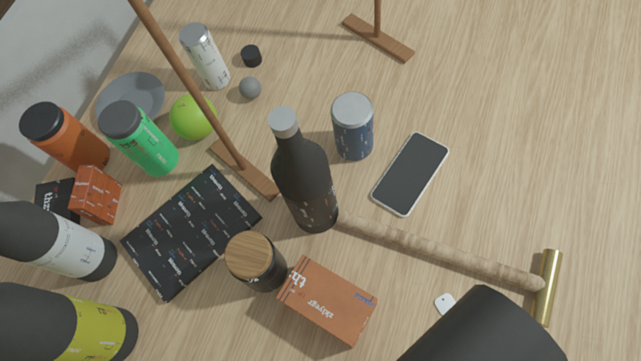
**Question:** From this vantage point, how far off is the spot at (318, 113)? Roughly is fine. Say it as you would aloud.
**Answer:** Eighty centimetres

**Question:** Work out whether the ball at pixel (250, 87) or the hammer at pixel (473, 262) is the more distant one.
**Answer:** The ball

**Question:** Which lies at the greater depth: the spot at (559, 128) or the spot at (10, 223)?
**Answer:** The spot at (559, 128)

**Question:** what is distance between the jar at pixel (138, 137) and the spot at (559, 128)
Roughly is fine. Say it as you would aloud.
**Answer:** Sixty-nine centimetres

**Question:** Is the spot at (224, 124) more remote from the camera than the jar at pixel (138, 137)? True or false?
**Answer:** True

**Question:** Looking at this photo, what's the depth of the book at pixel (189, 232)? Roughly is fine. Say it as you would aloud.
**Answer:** Seventy-two centimetres

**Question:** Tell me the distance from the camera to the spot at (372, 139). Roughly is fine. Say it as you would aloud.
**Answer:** Seventy-two centimetres

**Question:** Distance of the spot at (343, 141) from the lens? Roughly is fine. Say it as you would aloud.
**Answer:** Sixty-nine centimetres

